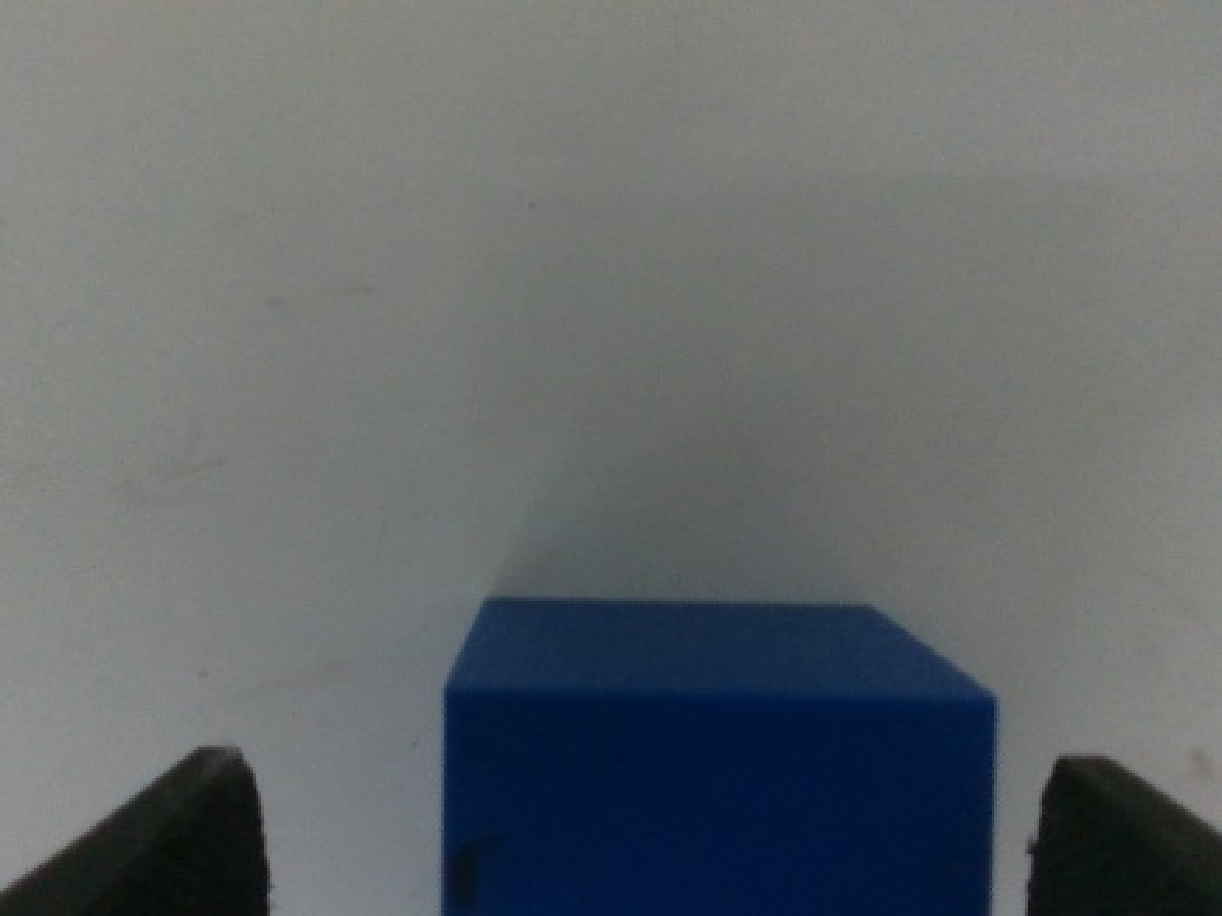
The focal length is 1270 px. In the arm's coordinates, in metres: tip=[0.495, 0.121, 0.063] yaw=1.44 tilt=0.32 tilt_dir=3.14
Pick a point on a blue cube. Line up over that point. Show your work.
Blue cube: pixel (720, 802)
Where the gripper would land: (653, 842)
Error right in the image ≈ 0.006 m
Error up in the image ≈ 0.005 m
Image right, in the arm's axes = (cos(yaw), sin(yaw)) = (cos(1.44), sin(1.44)) = (0.130, 0.991)
Image up, in the arm's axes = (-sin(yaw), cos(yaw)) = (-0.991, 0.130)
Move = error right × image right + error up × image up = 0.006 × (0.130, 0.991) + 0.005 × (-0.991, 0.130) = (-0.004, 0.007) m
Goal = tip + move = (0.495, 0.121) + (-0.004, 0.007) = (0.491, 0.128) m
Length of the move = √((-0.004)² + 0.007²) = 0.008 m
Already lined up (within 0.02 m)? 0.008 < 0.02, so yes
